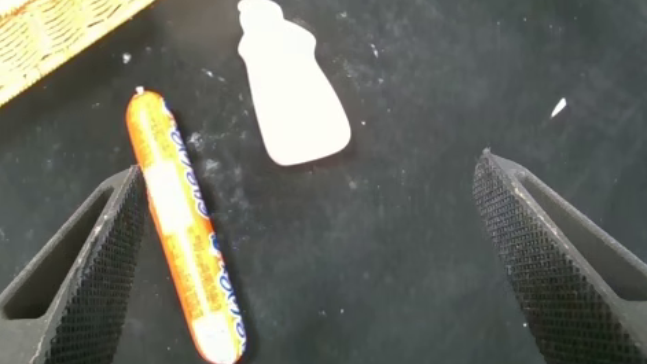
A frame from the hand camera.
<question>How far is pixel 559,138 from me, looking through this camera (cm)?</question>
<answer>~34.9 cm.</answer>
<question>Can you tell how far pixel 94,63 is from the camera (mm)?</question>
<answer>~280 mm.</answer>
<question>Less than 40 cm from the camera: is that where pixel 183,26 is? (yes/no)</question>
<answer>Yes.</answer>
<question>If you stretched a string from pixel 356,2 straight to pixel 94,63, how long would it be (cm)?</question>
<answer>~19.7 cm.</answer>
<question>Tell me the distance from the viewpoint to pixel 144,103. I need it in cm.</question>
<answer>~25.5 cm.</answer>
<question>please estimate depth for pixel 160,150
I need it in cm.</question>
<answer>~24.8 cm.</answer>
